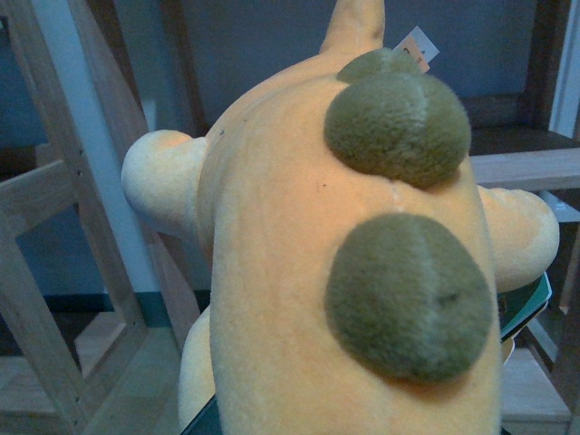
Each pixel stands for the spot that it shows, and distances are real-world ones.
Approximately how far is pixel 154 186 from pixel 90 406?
2.568 feet

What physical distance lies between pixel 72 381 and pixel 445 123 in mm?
820

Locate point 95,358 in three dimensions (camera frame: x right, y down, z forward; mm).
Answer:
(-401, 283, 739)

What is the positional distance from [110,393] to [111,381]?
0.03m

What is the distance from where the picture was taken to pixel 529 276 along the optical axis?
125mm

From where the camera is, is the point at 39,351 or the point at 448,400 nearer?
the point at 448,400

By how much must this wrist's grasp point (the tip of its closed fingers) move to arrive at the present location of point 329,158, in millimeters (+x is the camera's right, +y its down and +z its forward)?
(-1, -33, -38)

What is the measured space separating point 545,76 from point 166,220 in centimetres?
68.0

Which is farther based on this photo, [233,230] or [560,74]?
[560,74]

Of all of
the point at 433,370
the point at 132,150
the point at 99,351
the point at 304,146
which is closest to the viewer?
the point at 433,370

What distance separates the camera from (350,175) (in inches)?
2.36

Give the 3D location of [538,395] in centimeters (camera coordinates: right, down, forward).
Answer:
(42.1, 29.5, 60.4)

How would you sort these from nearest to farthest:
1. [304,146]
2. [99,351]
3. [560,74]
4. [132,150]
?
[304,146] → [132,150] → [560,74] → [99,351]

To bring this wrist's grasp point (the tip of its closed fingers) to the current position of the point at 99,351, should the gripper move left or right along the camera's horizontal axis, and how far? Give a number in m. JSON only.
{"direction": "left", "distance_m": 0.412}

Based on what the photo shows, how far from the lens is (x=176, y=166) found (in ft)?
0.42

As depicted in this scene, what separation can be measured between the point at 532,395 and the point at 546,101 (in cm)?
49.1

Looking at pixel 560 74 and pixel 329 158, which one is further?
pixel 560 74

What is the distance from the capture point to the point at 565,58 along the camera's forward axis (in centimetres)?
54.3

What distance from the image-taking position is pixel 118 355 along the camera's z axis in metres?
0.80

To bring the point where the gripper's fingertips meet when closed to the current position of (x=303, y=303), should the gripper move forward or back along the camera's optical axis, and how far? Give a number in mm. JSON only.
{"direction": "back", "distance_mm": 46}

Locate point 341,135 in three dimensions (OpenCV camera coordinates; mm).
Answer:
(9, -15, 61)

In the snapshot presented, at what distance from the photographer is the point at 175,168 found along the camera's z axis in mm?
129

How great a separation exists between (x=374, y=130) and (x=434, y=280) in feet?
0.08

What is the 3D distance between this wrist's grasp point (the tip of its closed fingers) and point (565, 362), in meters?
0.70

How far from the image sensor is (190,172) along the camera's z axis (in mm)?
126

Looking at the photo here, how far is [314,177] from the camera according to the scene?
0.06 meters

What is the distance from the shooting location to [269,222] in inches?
2.50
